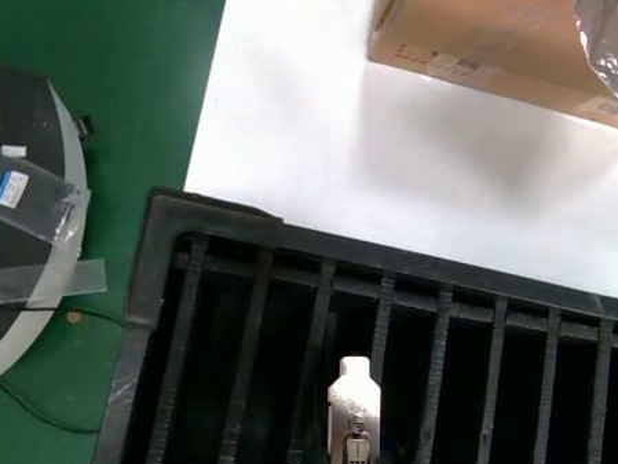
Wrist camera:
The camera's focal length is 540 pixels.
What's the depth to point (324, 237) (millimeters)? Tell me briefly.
Looking through the camera, point (324, 237) is about 321 mm away.

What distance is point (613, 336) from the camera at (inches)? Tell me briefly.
Measured from the camera, point (613, 336) is 14 in away.

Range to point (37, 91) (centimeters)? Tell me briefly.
Point (37, 91) lies at roughly 89 cm from the camera.

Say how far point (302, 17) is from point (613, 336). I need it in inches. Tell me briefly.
Going straight from point (302, 17) to point (613, 336) covers 15 in.

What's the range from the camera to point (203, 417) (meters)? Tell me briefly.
Relative to the camera, point (203, 417) sits at a depth of 0.34 m.

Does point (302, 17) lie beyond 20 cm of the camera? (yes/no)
yes

